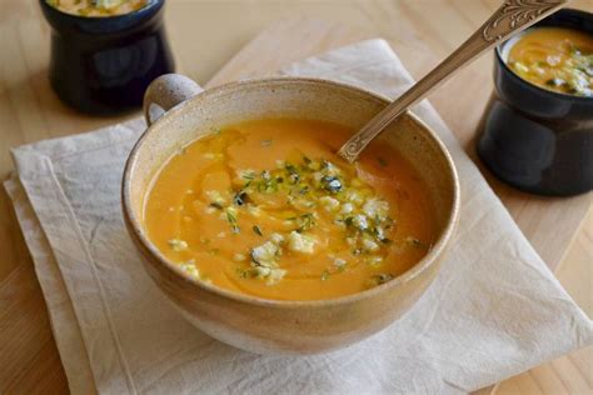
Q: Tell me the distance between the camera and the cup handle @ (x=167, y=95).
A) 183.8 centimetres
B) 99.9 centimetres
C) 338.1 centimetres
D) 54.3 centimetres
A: D
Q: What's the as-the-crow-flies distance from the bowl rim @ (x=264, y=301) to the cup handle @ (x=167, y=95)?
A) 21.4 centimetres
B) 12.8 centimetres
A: B
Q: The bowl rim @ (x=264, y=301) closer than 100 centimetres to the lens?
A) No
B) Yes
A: B
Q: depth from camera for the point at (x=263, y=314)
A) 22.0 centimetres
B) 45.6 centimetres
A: B
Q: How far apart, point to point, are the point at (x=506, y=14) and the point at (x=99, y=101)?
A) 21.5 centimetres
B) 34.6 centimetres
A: A
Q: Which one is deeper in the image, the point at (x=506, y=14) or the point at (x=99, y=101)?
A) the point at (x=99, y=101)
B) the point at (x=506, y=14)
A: A
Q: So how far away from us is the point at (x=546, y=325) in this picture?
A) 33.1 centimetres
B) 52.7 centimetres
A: B
